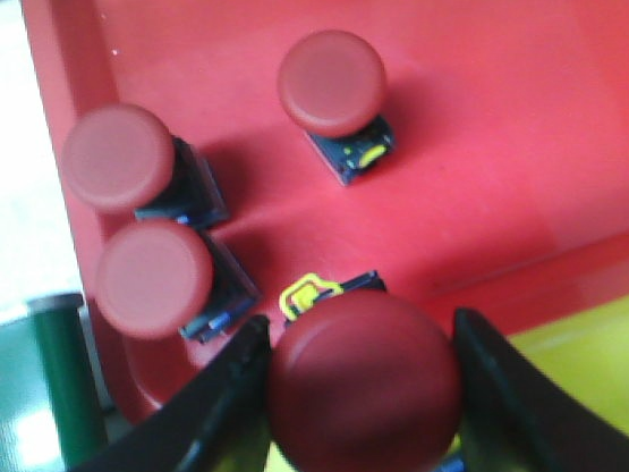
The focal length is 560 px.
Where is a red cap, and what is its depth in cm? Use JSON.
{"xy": [331, 79], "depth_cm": 19.2}
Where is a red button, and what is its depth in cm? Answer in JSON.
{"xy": [364, 392], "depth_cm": 9.6}
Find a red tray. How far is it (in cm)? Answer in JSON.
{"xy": [552, 185], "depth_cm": 25.7}
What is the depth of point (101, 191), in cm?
18.7
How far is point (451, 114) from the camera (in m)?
0.267
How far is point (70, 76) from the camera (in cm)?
25.2
